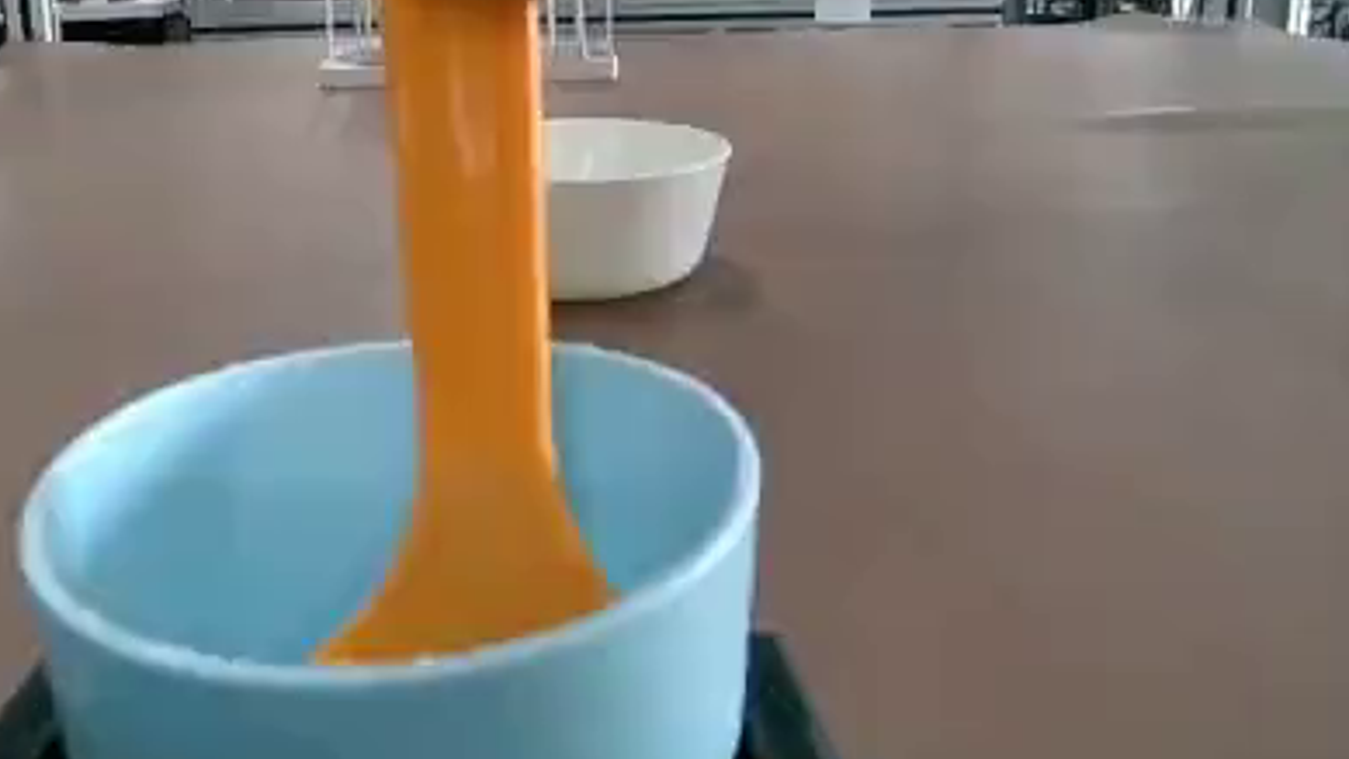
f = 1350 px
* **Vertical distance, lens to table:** 139 millimeters
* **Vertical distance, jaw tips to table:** 51 millimeters
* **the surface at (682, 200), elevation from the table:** 33 millimeters
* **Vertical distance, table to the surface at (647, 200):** 36 millimeters
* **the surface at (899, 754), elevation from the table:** 0 millimeters
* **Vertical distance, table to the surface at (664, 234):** 22 millimeters
